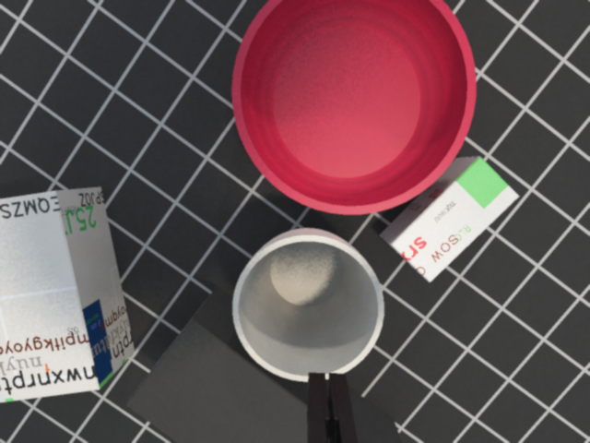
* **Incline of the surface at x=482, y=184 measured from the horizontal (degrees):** 0 deg
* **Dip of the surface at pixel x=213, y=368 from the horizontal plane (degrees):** 0 deg
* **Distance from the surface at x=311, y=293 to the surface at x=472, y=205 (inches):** 4.5 in
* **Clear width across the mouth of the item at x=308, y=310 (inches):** 2.6 in
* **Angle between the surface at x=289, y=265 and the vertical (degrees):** 90 deg
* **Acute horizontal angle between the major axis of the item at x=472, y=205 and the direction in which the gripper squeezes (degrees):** 47 deg
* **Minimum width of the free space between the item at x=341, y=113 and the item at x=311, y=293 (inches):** 0.4 in
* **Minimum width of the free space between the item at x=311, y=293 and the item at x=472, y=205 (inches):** 0.8 in
